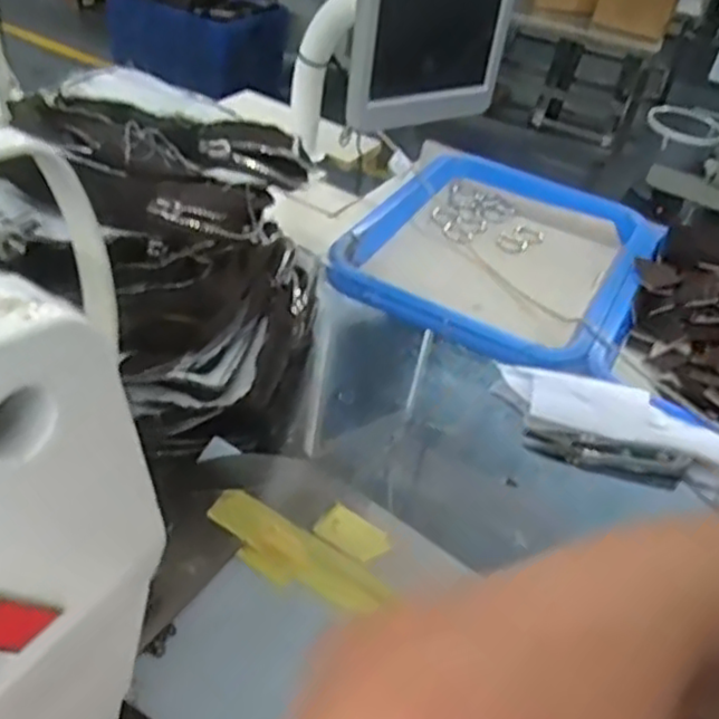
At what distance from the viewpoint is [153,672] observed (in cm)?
34.2

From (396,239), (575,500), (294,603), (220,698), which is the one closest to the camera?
(220,698)

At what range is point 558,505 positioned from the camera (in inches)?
18.19

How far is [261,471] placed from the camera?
0.440 meters

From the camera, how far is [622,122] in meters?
2.678

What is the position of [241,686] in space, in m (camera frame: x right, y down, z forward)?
(-0.054, 0.149, 0.343)

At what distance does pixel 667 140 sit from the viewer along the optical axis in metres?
2.558

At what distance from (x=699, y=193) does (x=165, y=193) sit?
2.464 meters

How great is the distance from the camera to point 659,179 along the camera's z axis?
96.64 inches

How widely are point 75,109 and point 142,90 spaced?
0.088 metres

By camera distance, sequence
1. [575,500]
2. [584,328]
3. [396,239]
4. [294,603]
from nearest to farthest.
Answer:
[294,603] < [575,500] < [584,328] < [396,239]

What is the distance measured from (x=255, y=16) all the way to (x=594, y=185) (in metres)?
1.296

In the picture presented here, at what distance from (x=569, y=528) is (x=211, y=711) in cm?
23.5

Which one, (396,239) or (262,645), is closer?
(262,645)

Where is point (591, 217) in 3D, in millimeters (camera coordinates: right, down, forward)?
(229, -141, 742)

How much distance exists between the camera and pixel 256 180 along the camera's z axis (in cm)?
40.9

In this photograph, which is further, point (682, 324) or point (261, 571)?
point (682, 324)

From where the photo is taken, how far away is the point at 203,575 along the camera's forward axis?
1.257ft

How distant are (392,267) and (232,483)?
30.1 cm

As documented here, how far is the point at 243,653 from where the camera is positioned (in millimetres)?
355

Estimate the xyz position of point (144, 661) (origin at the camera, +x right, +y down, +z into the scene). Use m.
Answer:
(-0.099, 0.139, 0.346)

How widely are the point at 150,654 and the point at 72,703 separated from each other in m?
0.164
